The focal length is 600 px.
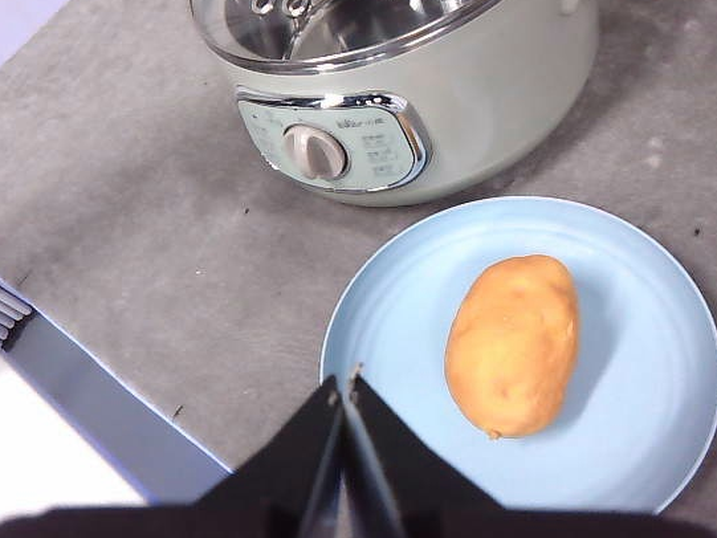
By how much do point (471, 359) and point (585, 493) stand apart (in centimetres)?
8.2

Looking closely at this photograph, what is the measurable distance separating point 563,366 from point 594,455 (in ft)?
0.157

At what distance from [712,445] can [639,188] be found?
15.4 centimetres

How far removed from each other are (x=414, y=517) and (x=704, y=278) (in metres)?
0.310

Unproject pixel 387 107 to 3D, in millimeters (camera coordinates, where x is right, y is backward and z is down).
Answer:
(15, -315, -85)

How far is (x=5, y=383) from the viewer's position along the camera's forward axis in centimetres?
45.1

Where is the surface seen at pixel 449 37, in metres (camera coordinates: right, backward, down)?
(0.045, -0.296, -0.113)

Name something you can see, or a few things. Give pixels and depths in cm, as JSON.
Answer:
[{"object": "orange-brown potato", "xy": [513, 343], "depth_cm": 27.8}, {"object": "light-blue plate", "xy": [652, 277], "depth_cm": 32.0}, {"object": "sage-green steamer", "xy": [467, 105], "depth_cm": 32.8}]

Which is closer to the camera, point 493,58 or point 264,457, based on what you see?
point 264,457

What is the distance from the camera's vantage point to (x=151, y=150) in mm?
543

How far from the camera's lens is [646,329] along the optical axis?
31.5cm

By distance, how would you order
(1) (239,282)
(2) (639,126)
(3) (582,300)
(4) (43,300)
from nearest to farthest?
(3) (582,300) < (2) (639,126) < (1) (239,282) < (4) (43,300)

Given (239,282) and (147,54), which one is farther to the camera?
(147,54)

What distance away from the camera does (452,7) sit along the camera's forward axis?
0.451 metres

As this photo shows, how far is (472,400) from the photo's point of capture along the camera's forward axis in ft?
0.937

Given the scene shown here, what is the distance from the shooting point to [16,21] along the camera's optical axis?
4.256ft

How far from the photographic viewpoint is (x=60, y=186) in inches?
22.05

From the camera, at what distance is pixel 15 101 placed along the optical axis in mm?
673
